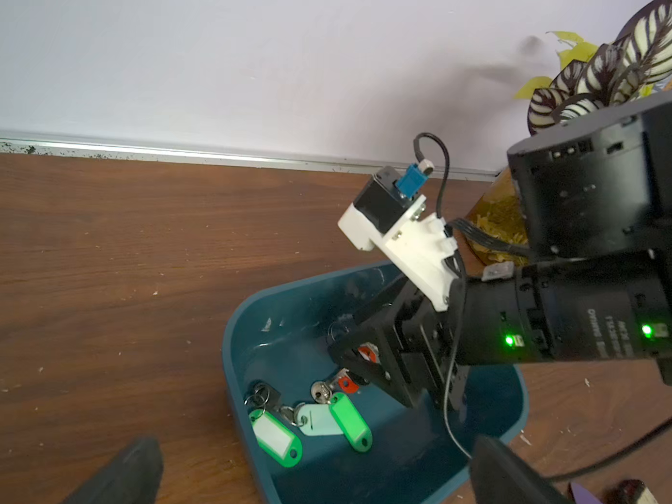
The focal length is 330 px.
Left or right of the claw is the green key tag located at (x=349, y=419)? Answer in a sentence.
That's right.
camera to the green key tag located at (x=349, y=419) distance pls
Report lengths in inches. A rough figure will do. Answer in a sentence.
The camera is 11 inches from the green key tag located at (x=349, y=419).
